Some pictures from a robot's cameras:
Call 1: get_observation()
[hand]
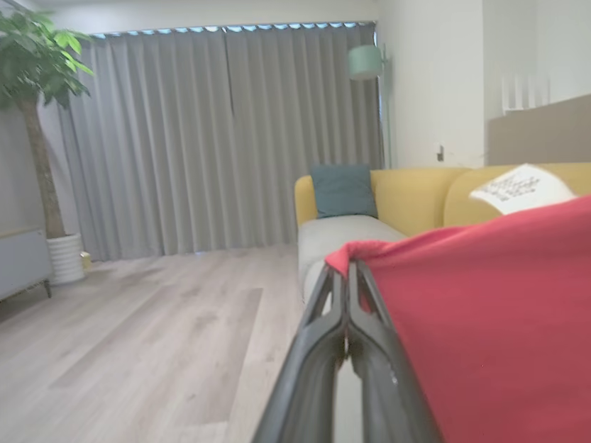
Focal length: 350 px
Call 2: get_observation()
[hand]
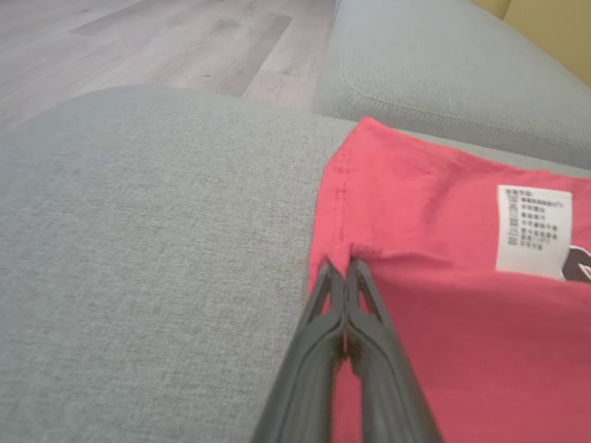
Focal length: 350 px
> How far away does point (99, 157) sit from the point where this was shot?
0.24 m
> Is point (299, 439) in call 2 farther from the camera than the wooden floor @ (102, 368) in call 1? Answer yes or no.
no
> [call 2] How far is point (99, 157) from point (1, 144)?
0.08 m
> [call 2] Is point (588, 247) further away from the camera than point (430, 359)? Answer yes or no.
yes
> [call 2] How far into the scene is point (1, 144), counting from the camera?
0.25 m
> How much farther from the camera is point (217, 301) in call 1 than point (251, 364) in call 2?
1.98 m
